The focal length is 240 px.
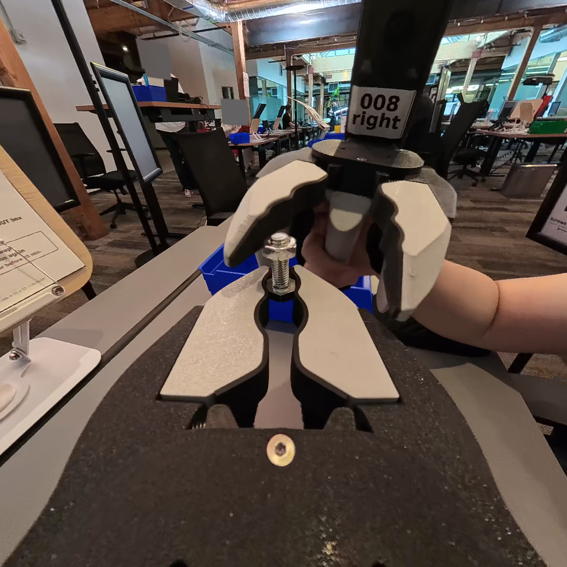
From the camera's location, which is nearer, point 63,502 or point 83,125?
point 63,502

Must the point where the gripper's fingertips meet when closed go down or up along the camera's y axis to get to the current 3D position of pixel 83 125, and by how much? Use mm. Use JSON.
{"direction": "up", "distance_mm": 2668}

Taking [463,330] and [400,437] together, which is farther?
[463,330]

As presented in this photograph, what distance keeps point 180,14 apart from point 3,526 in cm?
771.2

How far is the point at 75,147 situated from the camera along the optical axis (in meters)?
2.576

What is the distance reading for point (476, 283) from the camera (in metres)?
0.317

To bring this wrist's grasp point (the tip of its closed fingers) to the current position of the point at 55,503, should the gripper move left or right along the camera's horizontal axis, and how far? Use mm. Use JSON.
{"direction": "left", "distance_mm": 42}

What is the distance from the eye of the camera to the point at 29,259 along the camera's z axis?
287 mm

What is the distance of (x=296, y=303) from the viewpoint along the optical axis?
0.103 metres

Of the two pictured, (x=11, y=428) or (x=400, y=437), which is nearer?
(x=400, y=437)

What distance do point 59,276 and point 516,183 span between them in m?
4.644

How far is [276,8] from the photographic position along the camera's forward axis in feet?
14.148

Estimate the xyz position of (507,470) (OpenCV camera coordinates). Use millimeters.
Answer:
(230, 192, 244)

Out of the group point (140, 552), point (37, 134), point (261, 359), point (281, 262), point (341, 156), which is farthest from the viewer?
point (37, 134)

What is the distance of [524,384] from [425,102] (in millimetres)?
1782

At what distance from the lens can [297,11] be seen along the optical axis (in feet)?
14.233

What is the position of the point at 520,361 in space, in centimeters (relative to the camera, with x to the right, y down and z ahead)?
(73.7, 24.4, 74.1)

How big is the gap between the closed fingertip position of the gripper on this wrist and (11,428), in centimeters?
40.6

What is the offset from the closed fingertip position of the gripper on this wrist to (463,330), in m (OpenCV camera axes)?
(0.251, 0.073, 0.186)

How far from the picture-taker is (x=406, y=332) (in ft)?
1.248

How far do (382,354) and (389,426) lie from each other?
23 mm

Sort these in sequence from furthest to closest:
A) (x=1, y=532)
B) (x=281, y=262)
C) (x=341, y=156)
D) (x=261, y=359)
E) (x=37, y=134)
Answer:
(x=37, y=134)
(x=1, y=532)
(x=341, y=156)
(x=281, y=262)
(x=261, y=359)

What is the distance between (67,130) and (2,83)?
0.721 metres

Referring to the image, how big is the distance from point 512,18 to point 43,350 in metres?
8.189

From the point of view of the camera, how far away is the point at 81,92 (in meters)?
3.977

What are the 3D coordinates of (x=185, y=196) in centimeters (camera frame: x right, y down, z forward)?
(-165.2, -146.7, 401.3)

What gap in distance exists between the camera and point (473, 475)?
0.163 feet
